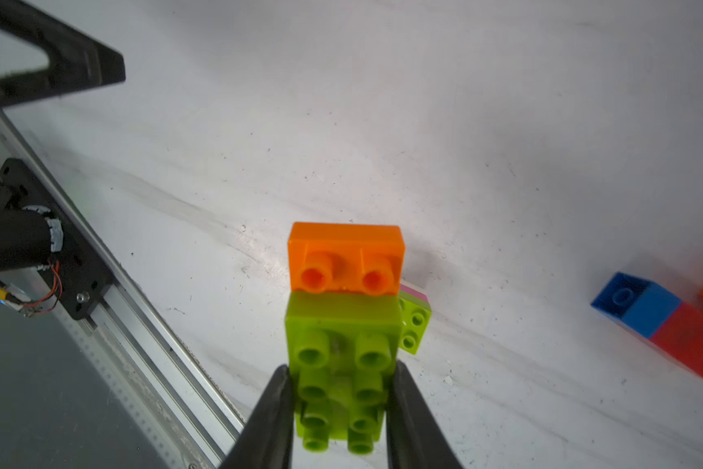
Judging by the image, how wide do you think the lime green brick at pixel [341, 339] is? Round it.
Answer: Roughly 0.03 m.
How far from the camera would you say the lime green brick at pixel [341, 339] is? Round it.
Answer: Roughly 0.08 m from the viewpoint.
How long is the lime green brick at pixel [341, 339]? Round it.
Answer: I make the lime green brick at pixel [341, 339] about 0.05 m.
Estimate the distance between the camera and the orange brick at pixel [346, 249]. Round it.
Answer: Maybe 0.08 m.
